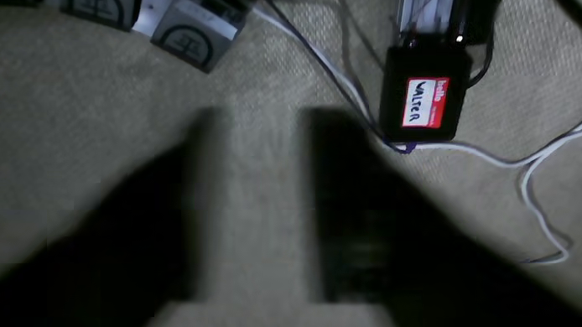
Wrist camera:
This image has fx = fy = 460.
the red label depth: 58cm
